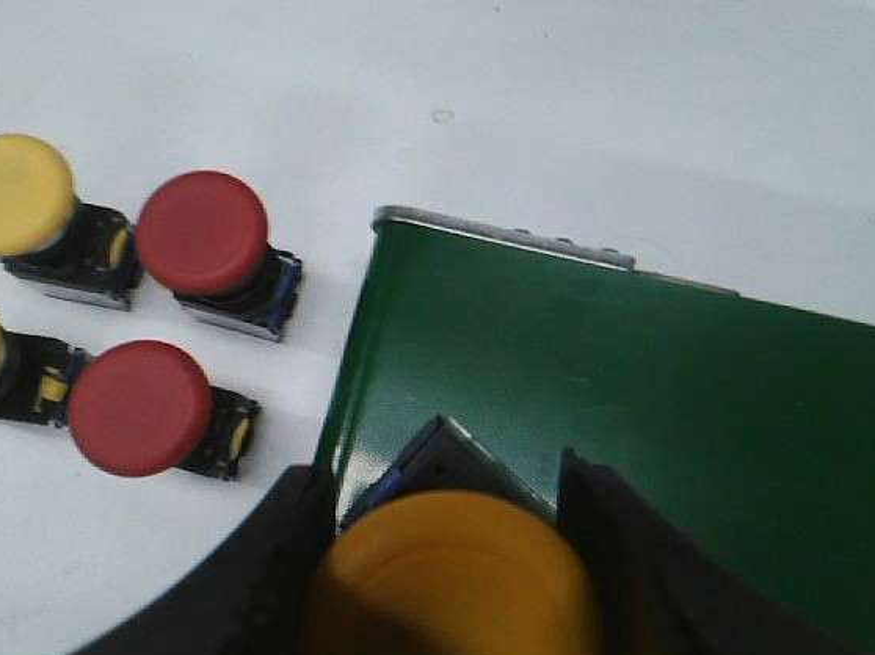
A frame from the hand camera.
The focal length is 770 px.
Imagine a barrier running down the left edge of the frame. Which would be nearer to it sideways, the red button at (140, 400) or the yellow button at (8, 196)?
The yellow button.
To get the red button at (140, 400) out of the picture by the shortest sideways route, do I slide it left or right?
Left.
